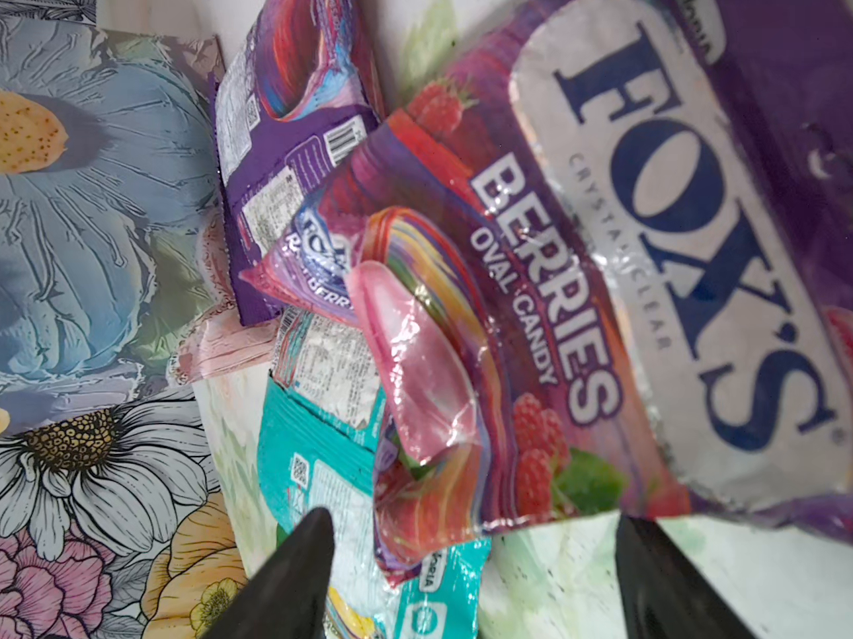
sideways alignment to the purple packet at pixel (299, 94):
left 2.6 inches
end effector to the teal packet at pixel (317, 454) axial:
3.1 inches
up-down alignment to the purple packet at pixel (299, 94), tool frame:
up 2.8 inches
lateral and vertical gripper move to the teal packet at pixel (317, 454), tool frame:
left 2.6 inches; down 2.4 inches
